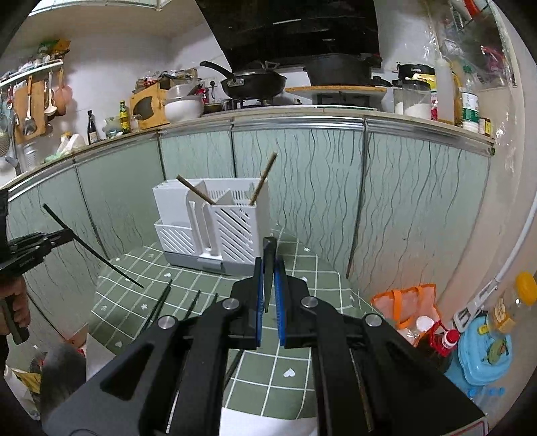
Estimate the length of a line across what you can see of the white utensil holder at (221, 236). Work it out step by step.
True size ~ 18.8 cm
Edges: (211, 178), (213, 270)
Apparent size = sqrt((213 - 211)**2 + (270 - 178)**2) = 92 px
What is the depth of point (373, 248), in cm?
61.3
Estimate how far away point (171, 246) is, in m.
0.418
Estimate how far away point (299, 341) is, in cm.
6.7
